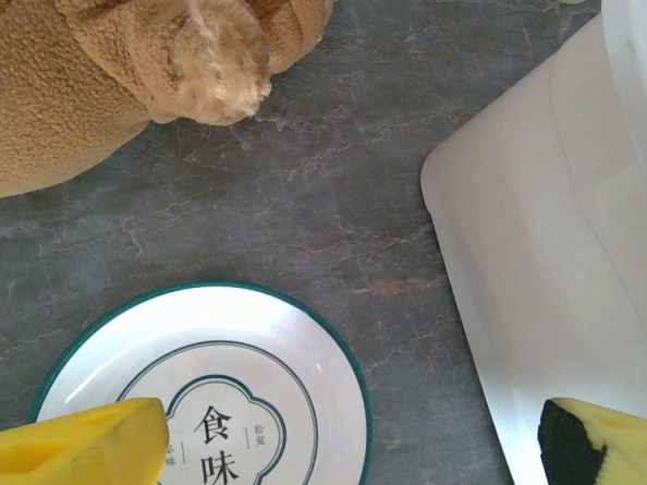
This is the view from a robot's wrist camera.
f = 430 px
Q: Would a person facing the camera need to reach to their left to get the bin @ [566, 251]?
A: yes
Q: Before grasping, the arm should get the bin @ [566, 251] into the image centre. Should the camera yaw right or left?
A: right
